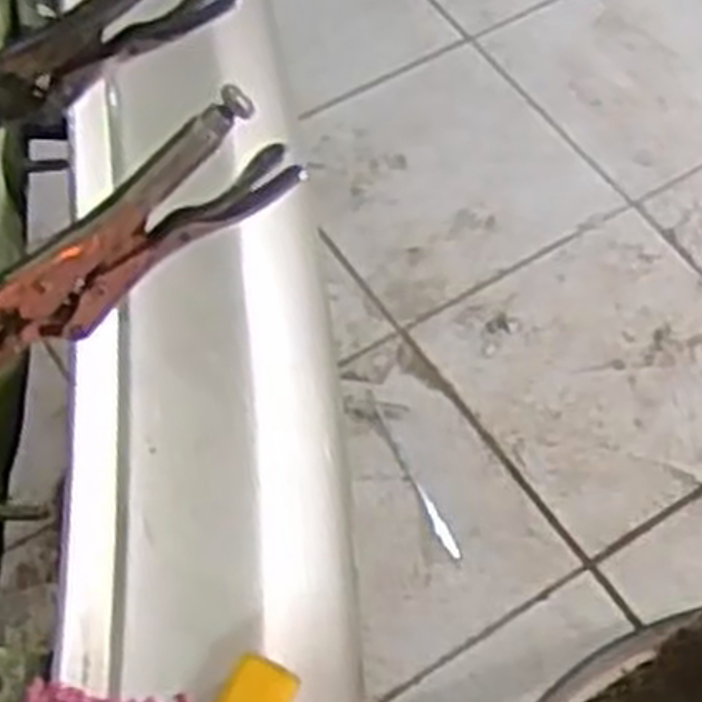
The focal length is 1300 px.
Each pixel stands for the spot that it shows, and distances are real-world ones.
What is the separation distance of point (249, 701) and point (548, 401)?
0.892 m

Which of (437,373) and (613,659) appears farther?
(437,373)

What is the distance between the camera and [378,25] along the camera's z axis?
65.64 inches

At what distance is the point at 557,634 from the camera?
1.159 metres

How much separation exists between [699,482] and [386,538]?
1.011ft

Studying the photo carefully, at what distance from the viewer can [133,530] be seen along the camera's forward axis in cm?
47.9

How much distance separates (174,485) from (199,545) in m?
0.025

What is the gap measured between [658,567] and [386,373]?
0.335 meters

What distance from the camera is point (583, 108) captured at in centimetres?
156.0

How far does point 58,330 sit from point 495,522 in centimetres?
81.6

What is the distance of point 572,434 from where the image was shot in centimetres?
127.7

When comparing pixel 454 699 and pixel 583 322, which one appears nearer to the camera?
pixel 454 699

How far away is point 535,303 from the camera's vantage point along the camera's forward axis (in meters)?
1.377

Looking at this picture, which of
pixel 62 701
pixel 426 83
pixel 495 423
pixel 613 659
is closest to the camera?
pixel 62 701

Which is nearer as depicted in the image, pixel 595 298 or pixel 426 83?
pixel 595 298

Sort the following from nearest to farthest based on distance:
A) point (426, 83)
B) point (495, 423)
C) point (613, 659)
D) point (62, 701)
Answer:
point (62, 701), point (613, 659), point (495, 423), point (426, 83)

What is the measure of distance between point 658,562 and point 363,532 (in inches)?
10.84

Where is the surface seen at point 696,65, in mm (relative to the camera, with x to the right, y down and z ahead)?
(424, -351, 1567)

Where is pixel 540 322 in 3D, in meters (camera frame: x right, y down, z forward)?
(0.200, -0.031, 1.360)

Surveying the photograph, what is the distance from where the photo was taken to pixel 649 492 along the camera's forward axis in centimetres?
123.6

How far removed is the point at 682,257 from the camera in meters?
1.415

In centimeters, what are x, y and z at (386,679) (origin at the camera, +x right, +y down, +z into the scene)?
(3.2, 28.8, 114.8)

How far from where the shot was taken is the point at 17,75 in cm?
52.3
